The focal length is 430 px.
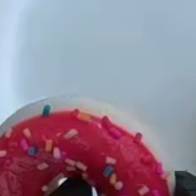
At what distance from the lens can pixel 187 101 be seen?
0.593 ft

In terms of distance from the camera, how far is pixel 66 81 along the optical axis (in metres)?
0.202

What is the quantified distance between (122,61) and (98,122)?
104mm

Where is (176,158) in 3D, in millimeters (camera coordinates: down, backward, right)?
(25, -177, 32)

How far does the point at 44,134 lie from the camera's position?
96mm

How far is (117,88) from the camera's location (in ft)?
0.634

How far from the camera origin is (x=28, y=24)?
0.693 feet

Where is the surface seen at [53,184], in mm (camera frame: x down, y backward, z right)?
(20, -99, -10)

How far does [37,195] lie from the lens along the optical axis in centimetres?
10.1

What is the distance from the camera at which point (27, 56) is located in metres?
0.210

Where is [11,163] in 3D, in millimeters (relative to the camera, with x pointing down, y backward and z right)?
(15, -100, -20)

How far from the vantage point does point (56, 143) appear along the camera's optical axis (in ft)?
0.313

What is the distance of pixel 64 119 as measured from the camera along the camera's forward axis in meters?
0.096

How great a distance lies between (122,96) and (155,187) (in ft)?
0.329
